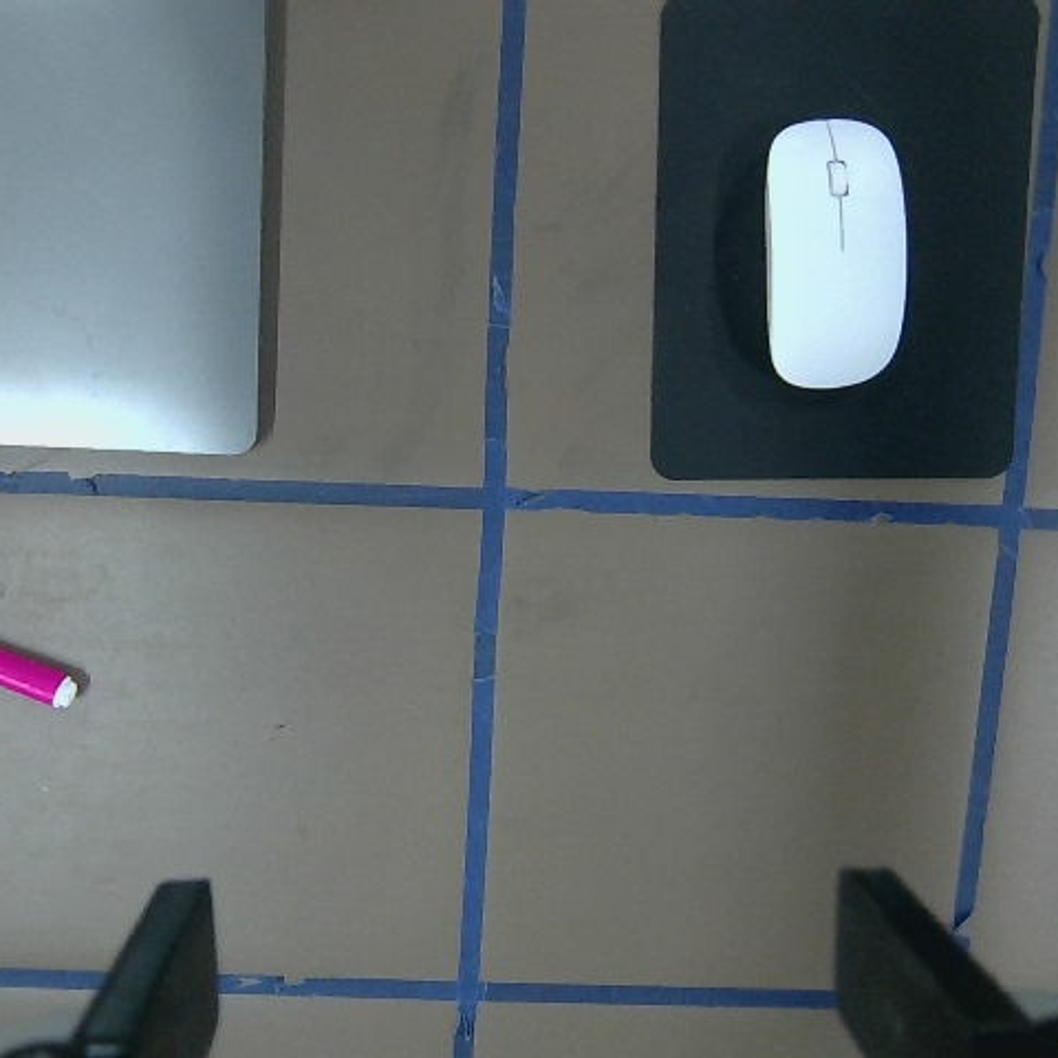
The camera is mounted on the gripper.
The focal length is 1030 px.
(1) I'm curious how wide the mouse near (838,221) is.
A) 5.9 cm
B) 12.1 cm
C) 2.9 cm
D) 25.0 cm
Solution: A
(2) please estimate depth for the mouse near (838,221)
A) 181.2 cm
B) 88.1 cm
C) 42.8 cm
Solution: C
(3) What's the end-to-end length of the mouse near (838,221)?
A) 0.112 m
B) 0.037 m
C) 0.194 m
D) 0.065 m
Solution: A
